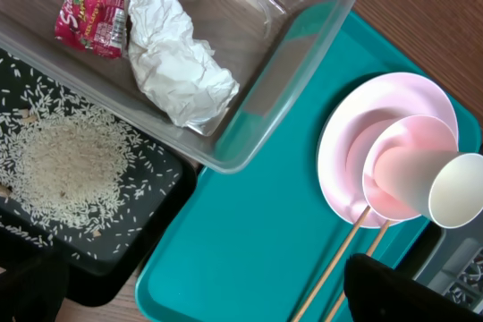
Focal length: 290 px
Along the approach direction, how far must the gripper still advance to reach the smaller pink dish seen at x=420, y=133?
24.2 cm
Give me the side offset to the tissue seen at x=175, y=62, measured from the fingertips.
2.7 cm left
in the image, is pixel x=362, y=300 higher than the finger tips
No
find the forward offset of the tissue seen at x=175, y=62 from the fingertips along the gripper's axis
18.9 cm
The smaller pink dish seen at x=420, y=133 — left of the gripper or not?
No
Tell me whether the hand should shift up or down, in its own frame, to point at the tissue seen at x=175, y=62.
Up
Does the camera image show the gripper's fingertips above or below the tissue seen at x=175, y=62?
Below
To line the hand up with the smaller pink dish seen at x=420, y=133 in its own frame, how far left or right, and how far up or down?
24.6 cm right, 4.5 cm down
